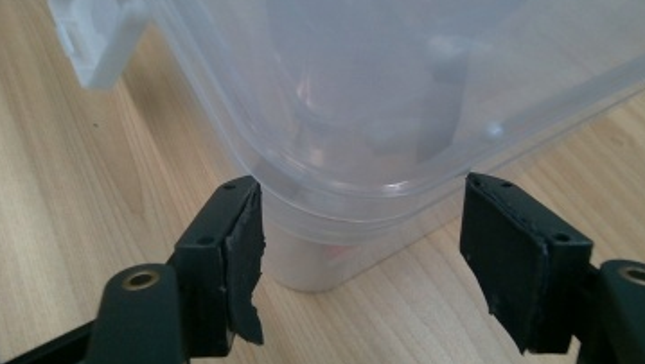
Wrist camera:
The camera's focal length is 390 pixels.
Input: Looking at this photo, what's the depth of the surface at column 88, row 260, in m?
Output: 0.189 m, roughly.
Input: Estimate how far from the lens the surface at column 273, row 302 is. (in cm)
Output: That's 18.9 cm.
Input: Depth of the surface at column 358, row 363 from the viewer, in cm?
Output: Around 18.1 cm.
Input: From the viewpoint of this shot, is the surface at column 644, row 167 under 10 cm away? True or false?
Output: false
